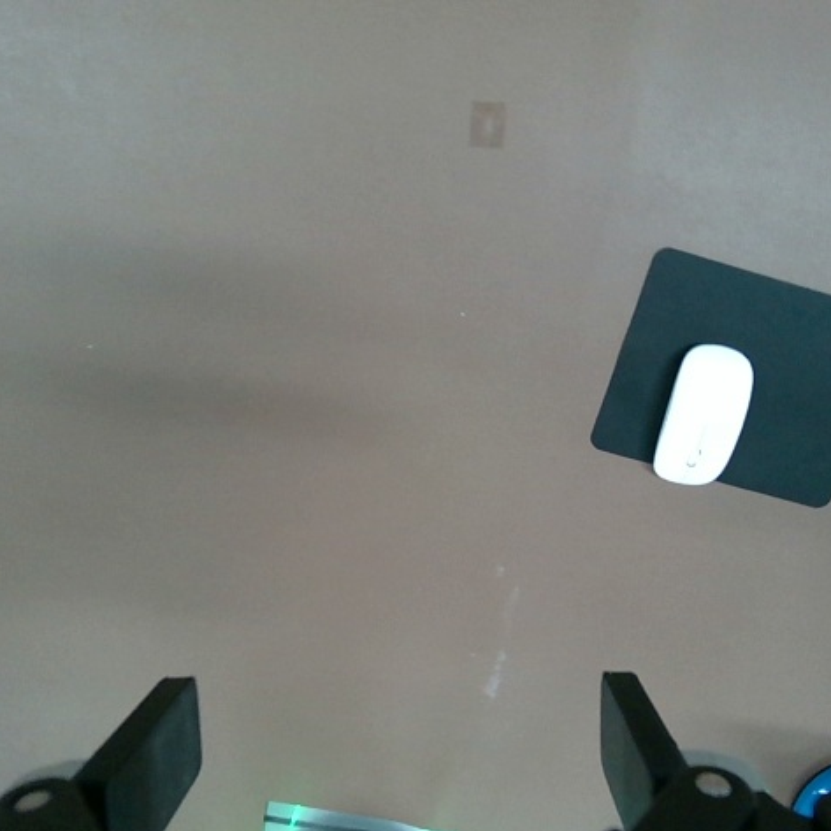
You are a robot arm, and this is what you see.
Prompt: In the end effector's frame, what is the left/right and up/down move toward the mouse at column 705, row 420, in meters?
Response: 0.206 m right; 0.038 m up

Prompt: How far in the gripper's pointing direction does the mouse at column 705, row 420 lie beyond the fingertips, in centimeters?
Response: 35.6 cm

